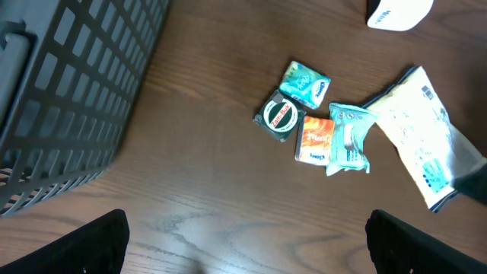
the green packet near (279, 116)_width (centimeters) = 6
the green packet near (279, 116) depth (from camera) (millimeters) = 403
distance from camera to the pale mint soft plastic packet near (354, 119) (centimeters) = 40
